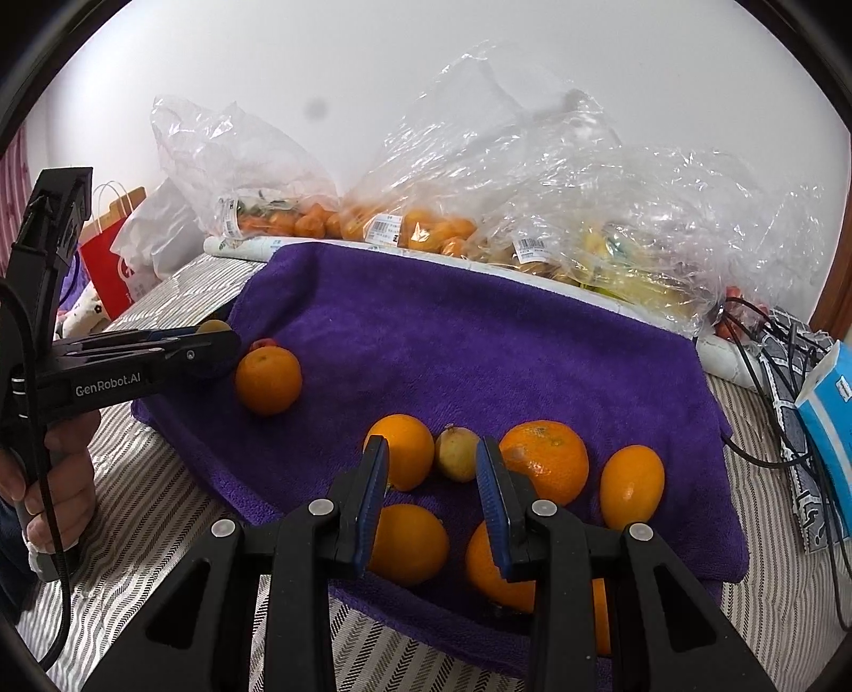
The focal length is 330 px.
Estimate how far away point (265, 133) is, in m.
0.256
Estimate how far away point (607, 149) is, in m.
0.247
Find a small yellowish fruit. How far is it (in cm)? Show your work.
Location: (457, 453)
Opposite edges: (453, 481), (458, 427)
Apparent size = √((458 - 453)² + (481 - 427)²) = 54 px
Actual size ≈ 2.4 cm
Depth = focal length · actual size / apparent size = 330 · 2.4 / 54 = 14.7 cm
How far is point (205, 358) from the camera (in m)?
0.148
